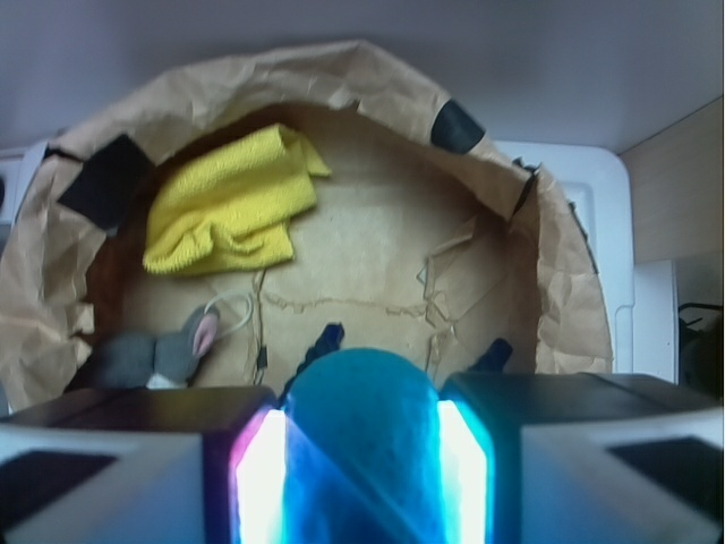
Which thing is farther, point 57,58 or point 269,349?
point 269,349

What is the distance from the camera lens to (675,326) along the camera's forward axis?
236 mm

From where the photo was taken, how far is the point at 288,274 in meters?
0.237

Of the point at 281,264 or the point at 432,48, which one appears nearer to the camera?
the point at 432,48

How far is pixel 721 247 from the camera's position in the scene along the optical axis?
17.2cm

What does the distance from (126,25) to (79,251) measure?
0.098 meters

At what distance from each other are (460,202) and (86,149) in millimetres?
202

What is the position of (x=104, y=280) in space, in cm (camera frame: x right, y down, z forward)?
(-14.7, 0.2, 22.2)

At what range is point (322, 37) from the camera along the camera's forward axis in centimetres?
15.5

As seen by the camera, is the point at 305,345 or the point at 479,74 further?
the point at 305,345

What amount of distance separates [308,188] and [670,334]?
0.258 metres

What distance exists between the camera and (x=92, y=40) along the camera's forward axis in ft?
0.501

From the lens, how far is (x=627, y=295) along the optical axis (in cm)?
23.4

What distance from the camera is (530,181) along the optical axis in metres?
0.134

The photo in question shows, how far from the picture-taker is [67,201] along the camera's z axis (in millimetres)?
142

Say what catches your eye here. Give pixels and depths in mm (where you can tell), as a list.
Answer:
- brown paper bag [374, 243]: 239 mm
- blue ball [360, 401]

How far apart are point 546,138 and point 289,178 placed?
16.7 cm

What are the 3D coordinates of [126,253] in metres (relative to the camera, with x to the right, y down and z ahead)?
(-0.138, -0.015, 0.232)
